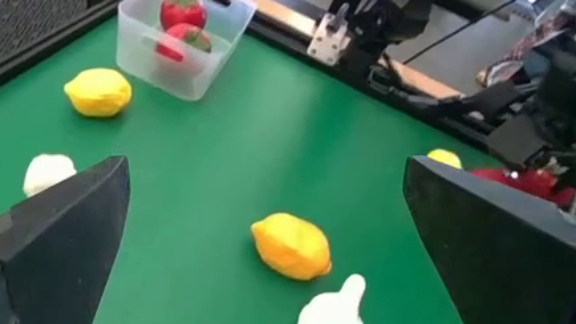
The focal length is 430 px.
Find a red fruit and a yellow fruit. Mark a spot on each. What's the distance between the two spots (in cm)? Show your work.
Red fruit: pixel (182, 9), depth: about 57.9 cm
Yellow fruit: pixel (292, 243), depth: about 38.2 cm
Gap across the image: about 27.9 cm
Depth gap = 57.9 - 38.2 = 19.7 cm
Straight-line distance = sqrt(gap across the image^2 + depth gap^2) = sqrt(27.9^2 + 19.7^2) = 34.2 cm
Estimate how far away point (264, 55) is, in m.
0.700
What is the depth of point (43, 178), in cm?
35.8
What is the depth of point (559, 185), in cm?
53.5
